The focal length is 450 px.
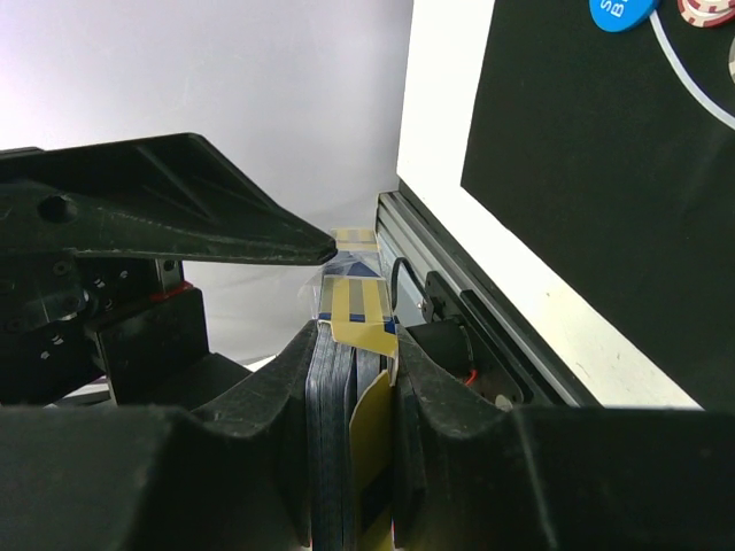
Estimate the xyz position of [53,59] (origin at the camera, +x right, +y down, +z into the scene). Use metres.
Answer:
(-0.332, -0.229, 0.476)

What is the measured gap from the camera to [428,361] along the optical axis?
0.349 feet

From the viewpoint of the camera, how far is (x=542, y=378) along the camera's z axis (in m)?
0.375

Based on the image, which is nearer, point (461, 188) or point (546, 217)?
point (546, 217)

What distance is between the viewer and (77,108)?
0.506 meters

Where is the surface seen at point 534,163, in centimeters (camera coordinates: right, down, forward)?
(13.0, -8.5, 34.5)

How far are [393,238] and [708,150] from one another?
462 mm

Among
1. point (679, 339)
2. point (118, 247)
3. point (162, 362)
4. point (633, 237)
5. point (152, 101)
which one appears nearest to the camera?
point (118, 247)

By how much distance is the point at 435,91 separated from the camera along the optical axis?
1.568 ft

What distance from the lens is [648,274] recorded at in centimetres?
26.1

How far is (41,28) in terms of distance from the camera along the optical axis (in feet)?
1.506

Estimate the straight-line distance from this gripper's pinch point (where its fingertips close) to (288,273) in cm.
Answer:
57.8

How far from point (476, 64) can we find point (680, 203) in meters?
0.232

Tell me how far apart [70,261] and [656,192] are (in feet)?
0.938

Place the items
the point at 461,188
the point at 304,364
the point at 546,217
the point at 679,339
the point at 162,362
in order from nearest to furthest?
the point at 304,364, the point at 162,362, the point at 679,339, the point at 546,217, the point at 461,188

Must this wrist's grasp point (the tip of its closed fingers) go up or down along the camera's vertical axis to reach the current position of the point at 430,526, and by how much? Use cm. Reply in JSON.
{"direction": "down", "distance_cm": 2.0}

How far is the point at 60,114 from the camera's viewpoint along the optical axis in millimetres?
502

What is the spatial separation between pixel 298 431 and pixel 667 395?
0.260 m

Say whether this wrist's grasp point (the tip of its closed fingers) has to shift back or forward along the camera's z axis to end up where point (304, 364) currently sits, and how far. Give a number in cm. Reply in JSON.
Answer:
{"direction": "back", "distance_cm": 4.6}

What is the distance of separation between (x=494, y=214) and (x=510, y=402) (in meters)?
0.170

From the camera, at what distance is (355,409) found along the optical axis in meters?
0.094

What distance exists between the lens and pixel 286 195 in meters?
0.647

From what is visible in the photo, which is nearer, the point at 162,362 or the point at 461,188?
the point at 162,362

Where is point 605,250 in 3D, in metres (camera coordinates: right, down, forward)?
(0.155, -0.015, 0.290)

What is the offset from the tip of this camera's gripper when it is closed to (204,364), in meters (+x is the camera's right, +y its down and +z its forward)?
(-0.076, 0.026, 0.073)

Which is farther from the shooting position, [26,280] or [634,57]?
[634,57]

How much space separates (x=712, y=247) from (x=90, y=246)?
272 millimetres
